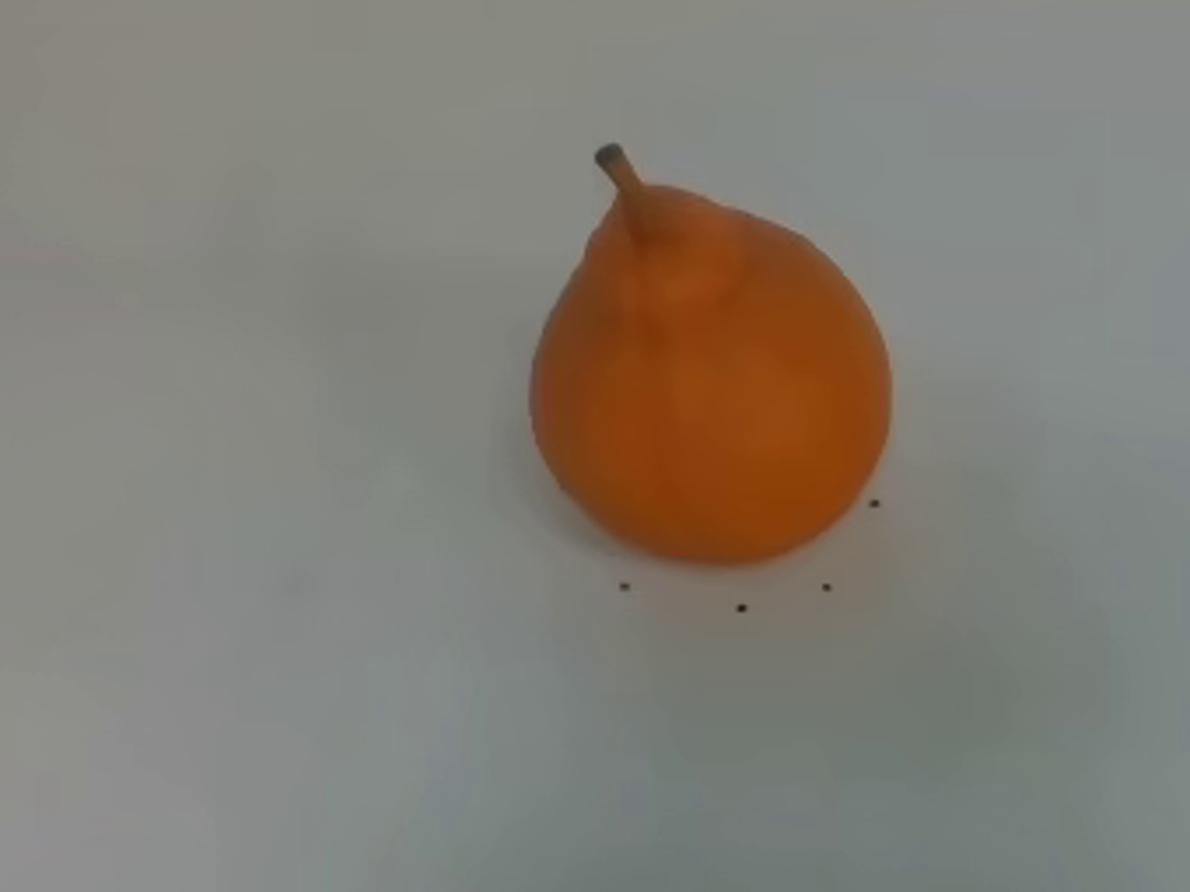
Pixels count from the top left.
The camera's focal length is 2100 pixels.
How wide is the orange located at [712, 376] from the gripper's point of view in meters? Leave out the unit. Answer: 0.08
